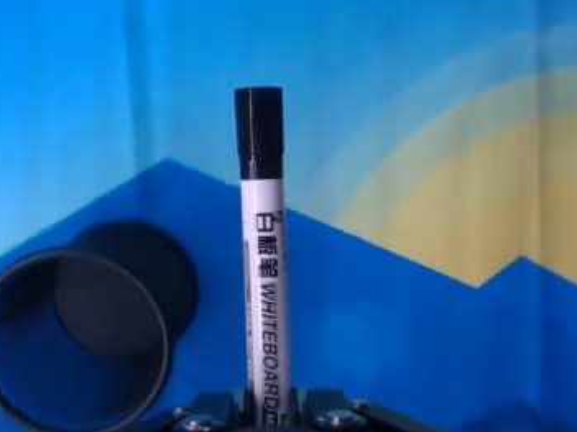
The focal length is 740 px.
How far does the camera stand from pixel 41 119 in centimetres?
41.2

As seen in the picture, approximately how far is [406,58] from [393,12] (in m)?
0.026

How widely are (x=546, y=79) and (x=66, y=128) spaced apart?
265 millimetres

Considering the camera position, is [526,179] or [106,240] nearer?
[106,240]

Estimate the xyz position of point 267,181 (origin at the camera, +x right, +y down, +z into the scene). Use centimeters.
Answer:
(-0.4, -0.7, 15.5)

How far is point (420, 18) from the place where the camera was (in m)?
0.399

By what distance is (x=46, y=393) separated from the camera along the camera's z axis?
0.369 m

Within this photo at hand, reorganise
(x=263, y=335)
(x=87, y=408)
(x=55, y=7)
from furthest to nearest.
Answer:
(x=55, y=7) > (x=87, y=408) > (x=263, y=335)

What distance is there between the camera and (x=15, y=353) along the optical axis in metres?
0.372

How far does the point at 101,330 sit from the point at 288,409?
28.6cm

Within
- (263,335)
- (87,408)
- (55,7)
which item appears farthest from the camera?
(55,7)

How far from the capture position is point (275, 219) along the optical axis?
156 mm

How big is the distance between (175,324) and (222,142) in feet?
0.346

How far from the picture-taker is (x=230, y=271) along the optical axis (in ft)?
1.382

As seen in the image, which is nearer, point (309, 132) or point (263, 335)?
point (263, 335)

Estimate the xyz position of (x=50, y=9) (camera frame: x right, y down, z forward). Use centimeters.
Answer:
(-13.0, -11.3, 40.3)

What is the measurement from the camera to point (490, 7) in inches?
15.66

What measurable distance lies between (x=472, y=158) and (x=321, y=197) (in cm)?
8.6

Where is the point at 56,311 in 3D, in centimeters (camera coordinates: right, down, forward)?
(-13.2, 5.4, 42.3)

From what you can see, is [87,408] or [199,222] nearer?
[87,408]

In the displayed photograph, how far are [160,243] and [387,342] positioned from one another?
0.459 feet

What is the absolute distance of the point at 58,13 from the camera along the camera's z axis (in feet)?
1.324

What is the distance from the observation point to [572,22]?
0.398 meters
